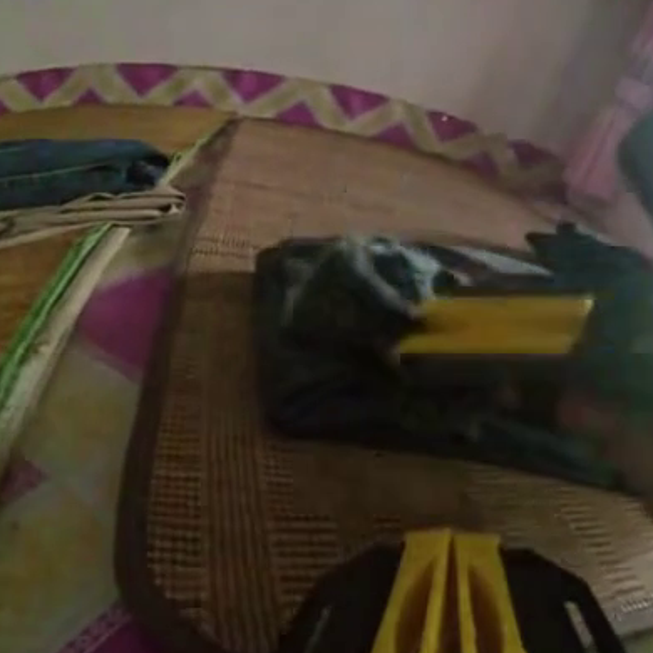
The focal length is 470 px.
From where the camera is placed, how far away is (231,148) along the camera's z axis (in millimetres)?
1191

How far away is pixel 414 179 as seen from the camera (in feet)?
4.340

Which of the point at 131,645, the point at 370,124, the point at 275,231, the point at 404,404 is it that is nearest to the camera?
the point at 131,645

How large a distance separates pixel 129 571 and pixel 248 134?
1.395m

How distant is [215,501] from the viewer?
0.807 ft

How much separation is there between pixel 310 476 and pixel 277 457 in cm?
2.4

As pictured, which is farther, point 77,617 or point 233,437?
point 233,437

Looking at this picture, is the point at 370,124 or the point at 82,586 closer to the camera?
the point at 82,586

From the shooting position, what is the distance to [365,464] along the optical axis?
0.949 feet

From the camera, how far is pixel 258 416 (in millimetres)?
318

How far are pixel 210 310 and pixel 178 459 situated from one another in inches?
7.47

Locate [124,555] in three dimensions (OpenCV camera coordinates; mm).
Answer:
(-106, 101, 213)

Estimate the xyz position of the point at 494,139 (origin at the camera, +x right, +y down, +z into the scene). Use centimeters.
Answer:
(67.0, -87.1, 205.7)

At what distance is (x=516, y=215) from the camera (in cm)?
133.3

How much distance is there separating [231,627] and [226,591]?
0.019 meters

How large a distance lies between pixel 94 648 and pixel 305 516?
0.127 m

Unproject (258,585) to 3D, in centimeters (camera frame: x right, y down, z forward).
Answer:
(-3.7, 11.6, 20.3)

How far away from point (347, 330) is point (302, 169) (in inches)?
32.76

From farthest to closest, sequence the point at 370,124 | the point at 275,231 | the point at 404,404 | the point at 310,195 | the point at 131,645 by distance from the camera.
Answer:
the point at 370,124, the point at 310,195, the point at 275,231, the point at 404,404, the point at 131,645

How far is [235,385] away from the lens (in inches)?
13.57

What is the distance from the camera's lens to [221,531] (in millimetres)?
229

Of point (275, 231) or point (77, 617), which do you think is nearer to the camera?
point (77, 617)

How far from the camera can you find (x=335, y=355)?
34.0 cm
